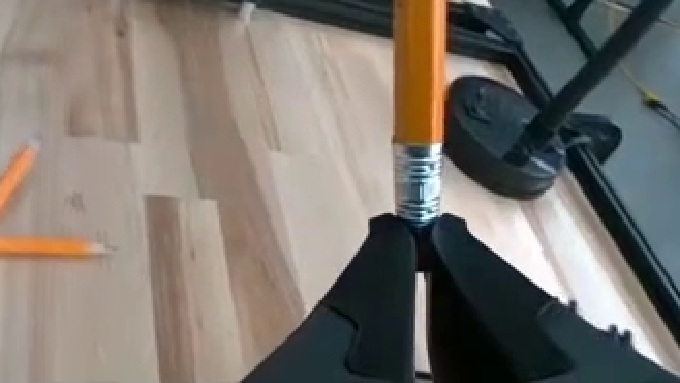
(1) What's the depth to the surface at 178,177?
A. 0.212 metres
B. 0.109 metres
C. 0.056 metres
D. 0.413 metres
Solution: D
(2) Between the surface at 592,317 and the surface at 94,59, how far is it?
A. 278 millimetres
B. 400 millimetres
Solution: B
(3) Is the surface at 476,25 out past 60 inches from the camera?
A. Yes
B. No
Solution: B
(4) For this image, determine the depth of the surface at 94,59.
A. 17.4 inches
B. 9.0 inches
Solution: A
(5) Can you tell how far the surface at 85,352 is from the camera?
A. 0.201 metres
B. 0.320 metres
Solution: B
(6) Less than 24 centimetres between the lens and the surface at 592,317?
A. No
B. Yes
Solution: A
